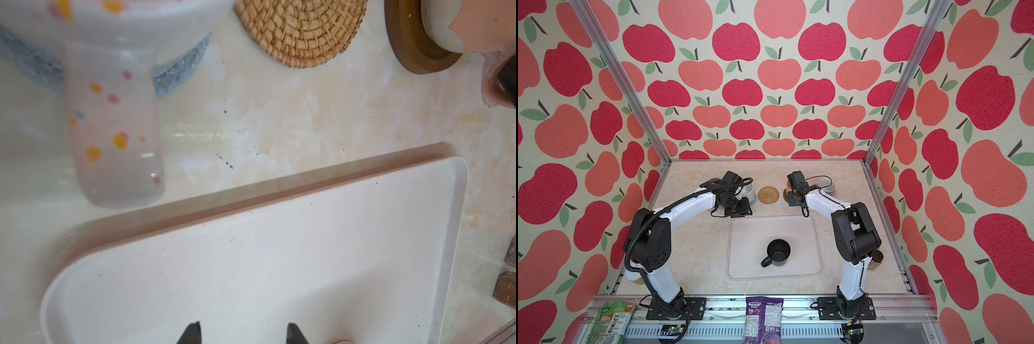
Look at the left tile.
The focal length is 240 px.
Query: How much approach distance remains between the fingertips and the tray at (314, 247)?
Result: Approx. 10.3 centimetres.
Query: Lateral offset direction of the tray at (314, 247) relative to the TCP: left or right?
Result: Right.
